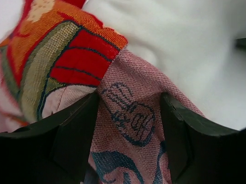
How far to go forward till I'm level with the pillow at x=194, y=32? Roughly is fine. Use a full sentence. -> Projected onto the approach axis, the distance from the fingertips to the pillow at x=194, y=32 comes to 6 centimetres.
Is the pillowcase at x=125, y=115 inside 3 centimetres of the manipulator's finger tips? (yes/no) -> yes
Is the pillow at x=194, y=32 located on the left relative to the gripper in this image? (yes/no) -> no
